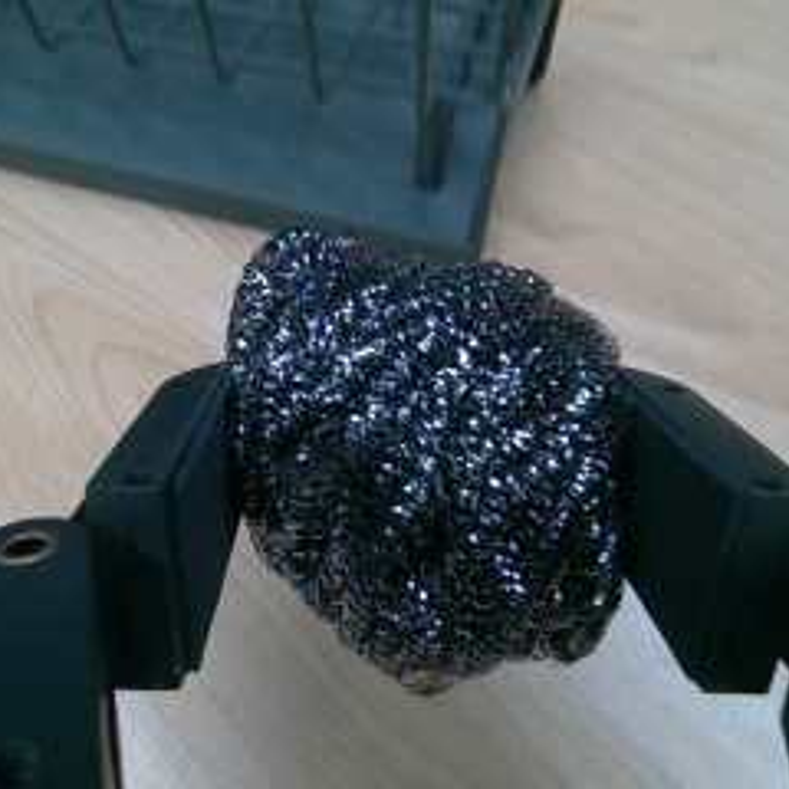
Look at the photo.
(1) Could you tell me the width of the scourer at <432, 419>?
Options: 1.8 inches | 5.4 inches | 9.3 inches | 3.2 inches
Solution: 1.8 inches
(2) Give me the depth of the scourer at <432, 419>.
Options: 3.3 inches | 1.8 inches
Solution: 3.3 inches
